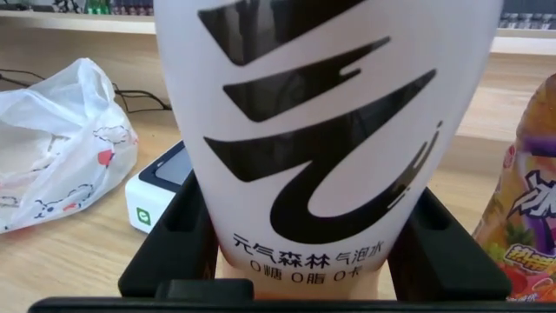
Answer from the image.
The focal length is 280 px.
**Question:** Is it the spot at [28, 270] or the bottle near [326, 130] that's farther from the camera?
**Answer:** The spot at [28, 270].

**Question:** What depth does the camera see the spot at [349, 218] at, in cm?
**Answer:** It's 6.5 cm away.

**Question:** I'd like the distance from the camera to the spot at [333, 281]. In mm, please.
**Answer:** The depth is 77 mm.

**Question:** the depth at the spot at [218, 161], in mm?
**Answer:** Estimated at 62 mm.

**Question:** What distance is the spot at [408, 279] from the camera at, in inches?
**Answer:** Roughly 3.1 in from the viewpoint.

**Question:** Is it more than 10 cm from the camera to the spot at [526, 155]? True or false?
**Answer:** True

